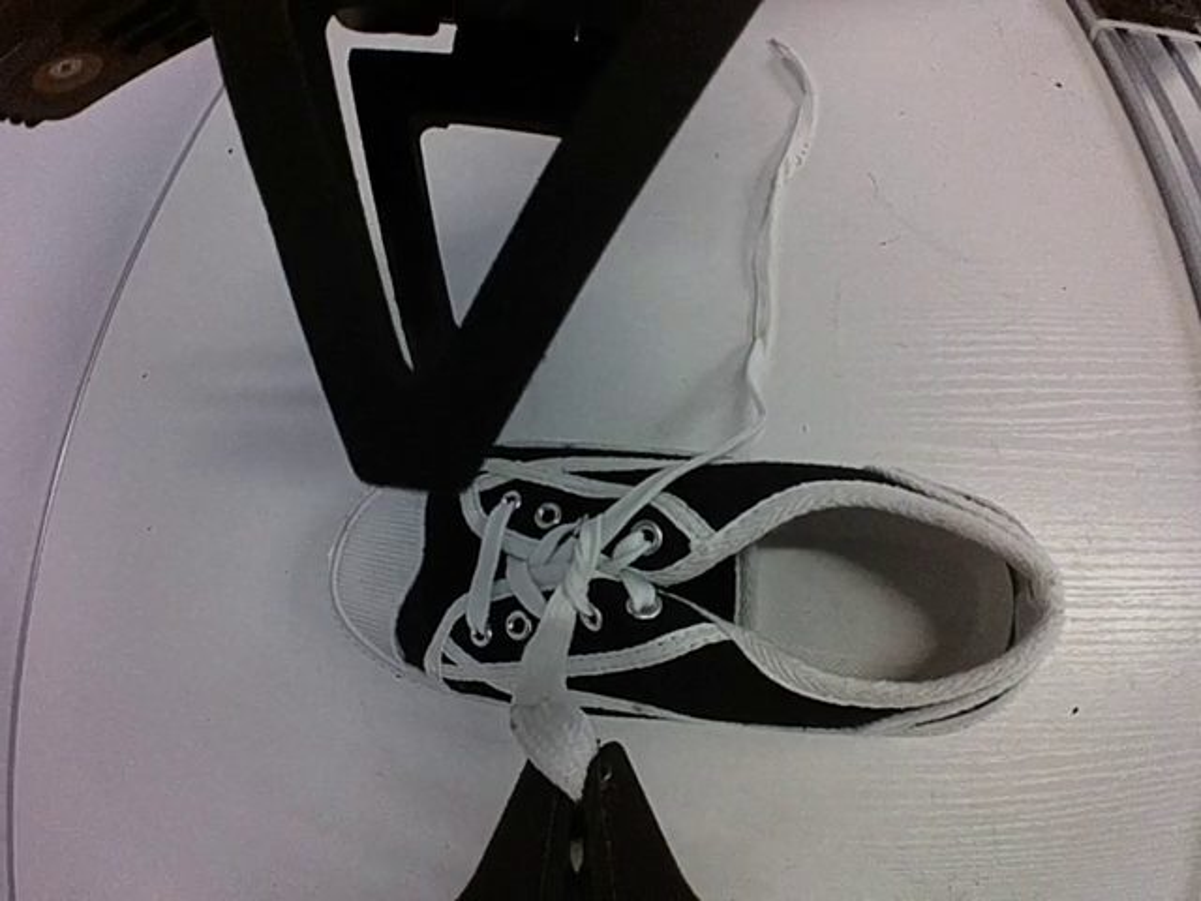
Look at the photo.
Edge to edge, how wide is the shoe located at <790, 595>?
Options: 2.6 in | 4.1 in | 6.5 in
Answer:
2.6 in
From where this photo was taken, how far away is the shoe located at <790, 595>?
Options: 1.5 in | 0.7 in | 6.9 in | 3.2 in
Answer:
6.9 in
